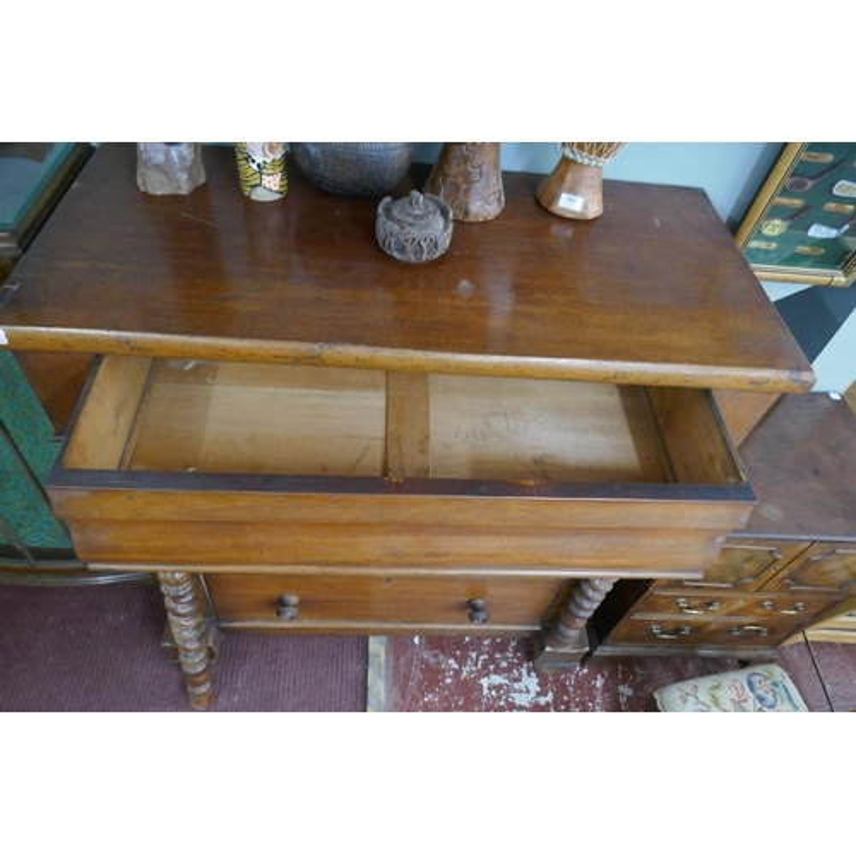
- Can you tell how far the round pottery jar at [353, 165] is from the camera? (Unit: meters)
- About 1.56 meters
- Can you tell how far pixel [425, 531] is from the camera? (Unit: meters)
- About 1.43 meters
- Can you tell how far the lidded ceramic pot at [415, 226] is from the camera? (Unit: meters)
- About 1.50 meters
